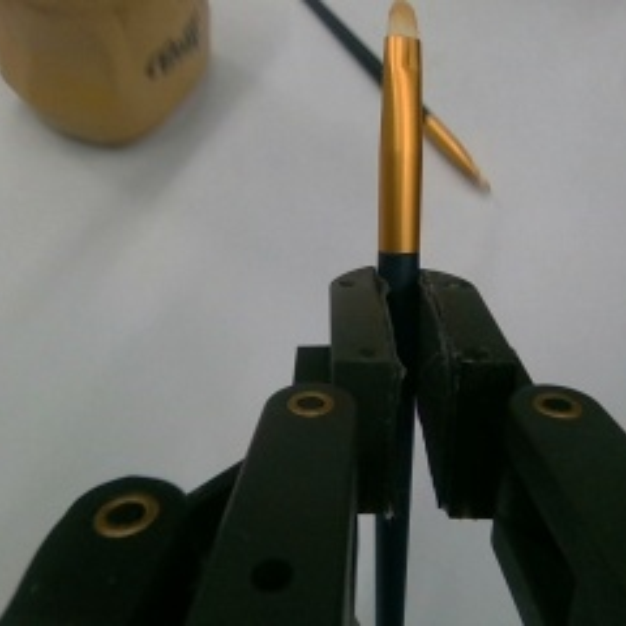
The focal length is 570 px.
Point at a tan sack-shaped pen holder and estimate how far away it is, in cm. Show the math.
Location: (100, 58)
Endpoints: (1, 71), (202, 71)
Apparent span = 202 − 1 = 201 px
True span ≈ 7.3 cm
Distance from the camera = focal length × true span / apparent span = 570 × 7.3 / 201 = 20.7 cm
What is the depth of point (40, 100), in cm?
20.8
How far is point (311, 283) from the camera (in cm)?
21.3
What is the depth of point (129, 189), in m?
0.222
